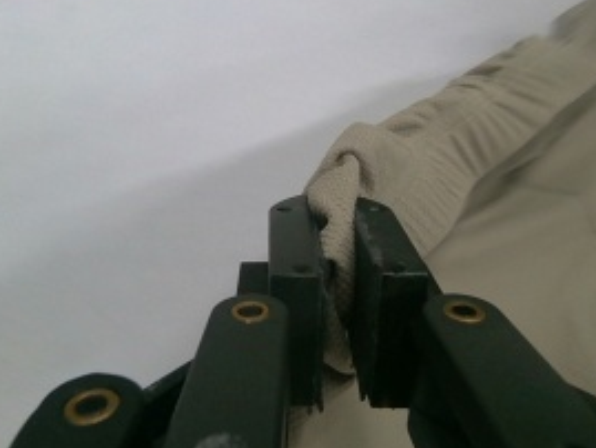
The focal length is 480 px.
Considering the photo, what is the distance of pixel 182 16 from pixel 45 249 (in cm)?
13.8

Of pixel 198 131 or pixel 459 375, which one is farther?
pixel 198 131

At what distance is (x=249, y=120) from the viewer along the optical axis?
212mm

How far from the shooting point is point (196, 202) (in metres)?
0.181

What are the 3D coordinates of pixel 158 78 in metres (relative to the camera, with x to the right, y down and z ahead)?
(-0.061, -0.063, 0.209)

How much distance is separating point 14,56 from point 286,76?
0.118 m

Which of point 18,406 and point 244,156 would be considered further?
point 244,156

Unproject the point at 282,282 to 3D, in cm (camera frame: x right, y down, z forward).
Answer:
(-0.3, 1.0, 8.0)

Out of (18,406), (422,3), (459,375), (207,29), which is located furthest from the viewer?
(422,3)

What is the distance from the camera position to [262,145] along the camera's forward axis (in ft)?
0.677

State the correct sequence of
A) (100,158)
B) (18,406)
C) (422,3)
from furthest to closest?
(422,3) → (100,158) → (18,406)

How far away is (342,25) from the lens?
0.270 metres

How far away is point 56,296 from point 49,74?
98 millimetres

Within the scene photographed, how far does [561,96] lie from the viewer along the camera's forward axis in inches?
8.97

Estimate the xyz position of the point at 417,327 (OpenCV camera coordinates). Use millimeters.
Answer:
(19, 16, 77)

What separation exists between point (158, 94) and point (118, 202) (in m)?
0.058

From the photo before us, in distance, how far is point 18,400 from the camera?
0.130 metres

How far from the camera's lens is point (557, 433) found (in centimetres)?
5.2

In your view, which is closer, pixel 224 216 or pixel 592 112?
pixel 224 216

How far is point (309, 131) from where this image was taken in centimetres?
21.8

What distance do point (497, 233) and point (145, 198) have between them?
14.5 cm

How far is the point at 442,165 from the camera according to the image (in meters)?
0.184

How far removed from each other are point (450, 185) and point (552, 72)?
9.7 cm
